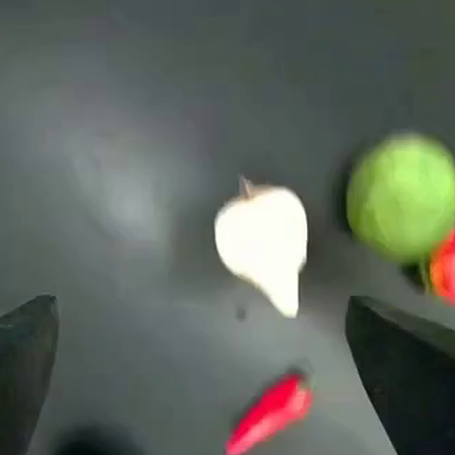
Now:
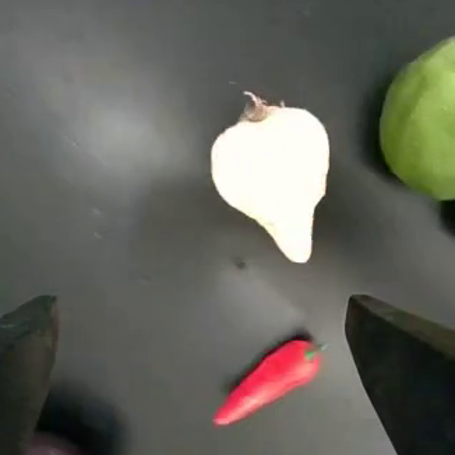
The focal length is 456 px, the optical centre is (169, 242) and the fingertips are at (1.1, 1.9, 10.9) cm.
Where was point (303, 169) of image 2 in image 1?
[286, 239]
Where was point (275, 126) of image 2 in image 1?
[263, 205]
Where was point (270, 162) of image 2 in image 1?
[260, 234]
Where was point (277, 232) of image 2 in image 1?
[269, 291]
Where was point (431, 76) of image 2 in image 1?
[379, 169]
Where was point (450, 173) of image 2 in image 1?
[401, 241]
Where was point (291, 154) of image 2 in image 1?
[276, 227]
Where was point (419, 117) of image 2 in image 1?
[372, 200]
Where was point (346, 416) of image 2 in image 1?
[340, 445]
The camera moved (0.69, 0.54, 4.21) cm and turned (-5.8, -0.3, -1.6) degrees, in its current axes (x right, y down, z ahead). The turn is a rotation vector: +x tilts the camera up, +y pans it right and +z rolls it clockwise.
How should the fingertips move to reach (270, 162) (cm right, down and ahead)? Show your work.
Same point in image 1: (260, 234)
Lens distortion: small
Corrected for the turn = (260, 234) rotated by (5.8, 0.3, 1.6) degrees = (264, 190)
Disparity in y = 190 − 162 = 28 px
Pixels from centre = 190 − 242 = -52 px
Depth = (focal length × move down − pixels from centre × move ahead) / disparity = (456 × 0.54 − (-52) × 4.21) / 28 = (246.24 − (-218.92)) / 28 = 465.16 / 28 = 16.6 cm
Right of the camera = (x − centre x) × depth / focal length = (270 − 169) × 16.6 / 456 = 3.7 cm
Down from the camera = (y − centre y) × depth / focal length = (162 − 242) × 16.6 / 456 = -2.9 cm
Offset = (right, down, depth) − fingertips = (3.7, -2.9, 16.6) − (1.1, 1.9, 10.9) = (2.6, -4.8, 5.7) cm
Between the fingers? no
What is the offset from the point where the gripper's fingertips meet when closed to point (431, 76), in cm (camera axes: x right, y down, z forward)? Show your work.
Same point in image 1: (379, 169)
Lens distortion: small
Corrected for the turn = (379, 169) rotated by (5.8, 0.3, 1.6) degrees = (389, 127)
Disparity in y = 127 − 76 = 51 px
Pixels from centre = 127 − 242 = -115 px
Depth = (focal length × move down − pixels from centre × move ahead) / disparity = (456 × 0.54 − (-115) × 4.21) / 51 = (246.24 − (-484.15)) / 51 = 730.39 / 51 = 14.3 cm
Right of the camera = (x − centre x) × depth / focal length = (431 − 169) × 14.3 / 456 = 8.2 cm
Down from the camera = (y − centre y) × depth / focal length = (76 − 242) × 14.3 / 456 = -5.2 cm
Offset = (right, down, depth) − fingertips = (8.2, -5.2, 14.3) − (1.1, 1.9, 10.9) = (7.1, -7.1, 3.4) cm
Between the fingers? no
